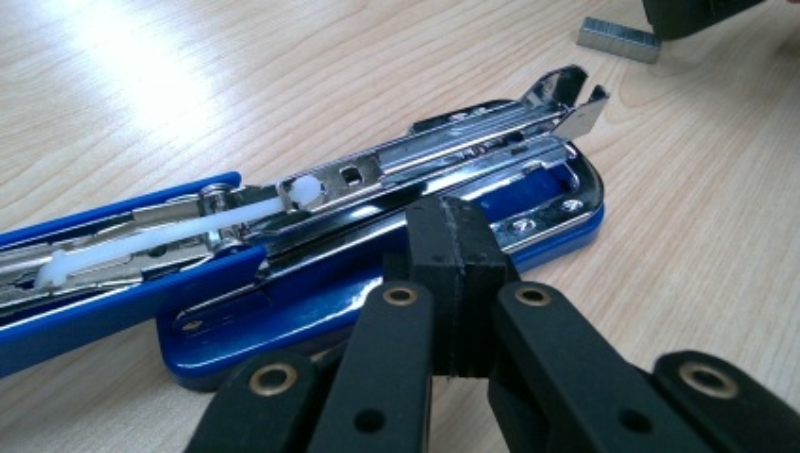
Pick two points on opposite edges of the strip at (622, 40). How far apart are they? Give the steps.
Physical size ≈ 3.7 cm
Endpoints: (579, 29), (660, 51)
Size in the image = sqrt((660 - 579)^2 + (51 - 29)^2) = 84 px
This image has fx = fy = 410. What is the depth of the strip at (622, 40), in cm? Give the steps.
Distance from the camera = focal length * physical size / size in the image = 410 * 3.7 / 84 = 18.1 cm
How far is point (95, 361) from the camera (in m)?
0.103
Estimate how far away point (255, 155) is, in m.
0.145
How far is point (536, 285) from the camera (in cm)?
7.2
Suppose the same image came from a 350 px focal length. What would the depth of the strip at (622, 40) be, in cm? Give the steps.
Distance from the camera = focal length * physical size / size in the image = 350 * 3.7 / 84 = 15.4 cm
